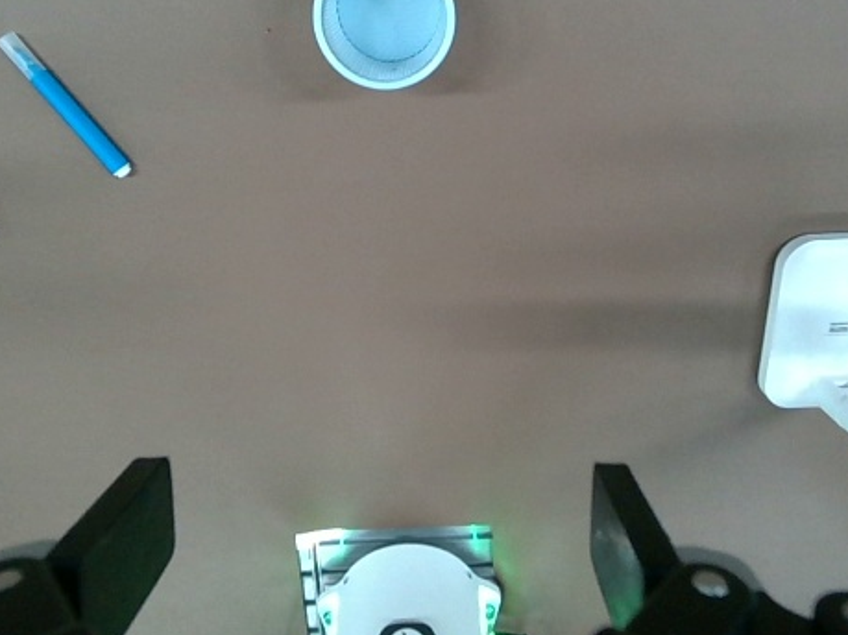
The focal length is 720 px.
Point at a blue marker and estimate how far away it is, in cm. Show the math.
Location: (45, 80)
Opposite edges: (3, 35), (127, 174)
Apparent size = √((127 - 3)² + (174 - 35)²) = 186 px
Physical size ≈ 13.7 cm
Depth = focal length · physical size / apparent size = 720 · 13.7 / 186 = 53.0 cm
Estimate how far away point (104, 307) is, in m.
0.621
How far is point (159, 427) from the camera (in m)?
0.664
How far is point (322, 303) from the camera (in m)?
0.626
